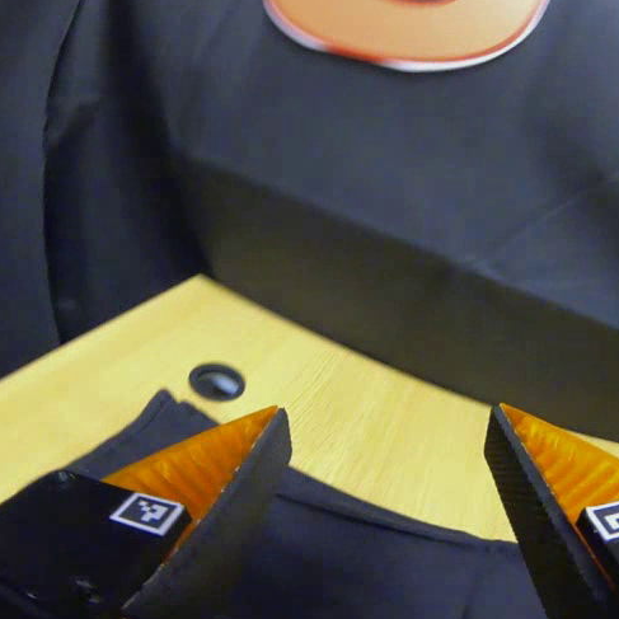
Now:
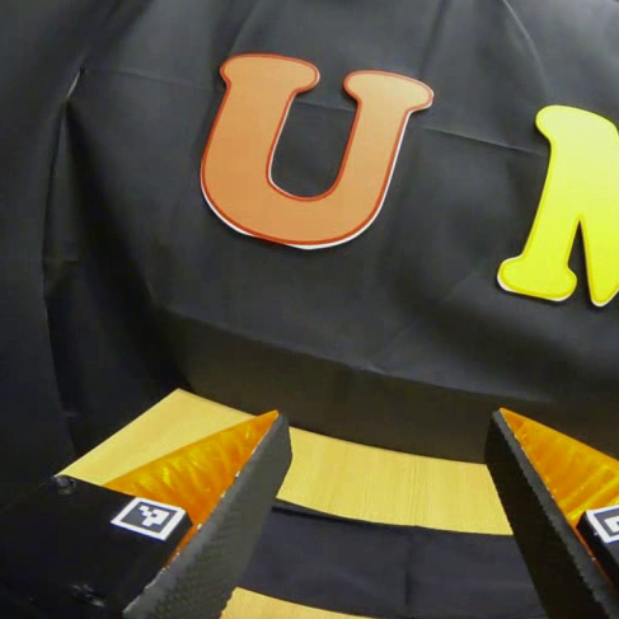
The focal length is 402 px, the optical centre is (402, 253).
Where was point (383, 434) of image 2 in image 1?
[471, 375]
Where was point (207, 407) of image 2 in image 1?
[231, 303]
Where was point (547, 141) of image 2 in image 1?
out of view
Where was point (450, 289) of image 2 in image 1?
out of view
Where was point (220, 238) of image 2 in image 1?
[279, 54]
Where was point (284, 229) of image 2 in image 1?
[379, 40]
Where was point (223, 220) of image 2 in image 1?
[287, 30]
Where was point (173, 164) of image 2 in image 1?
out of view
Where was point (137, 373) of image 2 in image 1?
[151, 251]
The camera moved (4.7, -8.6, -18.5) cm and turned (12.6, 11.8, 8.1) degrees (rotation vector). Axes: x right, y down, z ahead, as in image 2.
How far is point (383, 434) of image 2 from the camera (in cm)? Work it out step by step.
Same point in image 1: (471, 375)
Lens distortion: too large to triangulate
Depth ~ 55.0 cm
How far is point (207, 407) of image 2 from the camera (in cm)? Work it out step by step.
Same point in image 1: (231, 303)
Lens distortion: too large to triangulate
Depth ~ 53.1 cm
